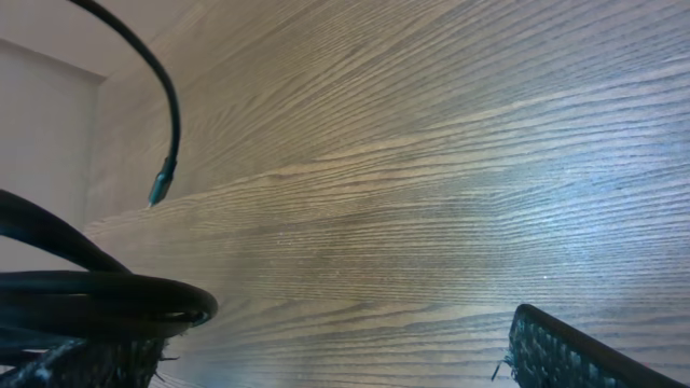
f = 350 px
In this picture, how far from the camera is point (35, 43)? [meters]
0.758 m, roughly.
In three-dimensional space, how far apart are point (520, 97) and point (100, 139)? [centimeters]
~94.7 cm
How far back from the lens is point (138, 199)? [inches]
I'd estimate 27.2 in.
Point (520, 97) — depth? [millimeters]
I'd estimate 288 mm.
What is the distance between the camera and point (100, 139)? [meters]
Depth: 0.865 m.
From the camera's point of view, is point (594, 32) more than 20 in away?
No
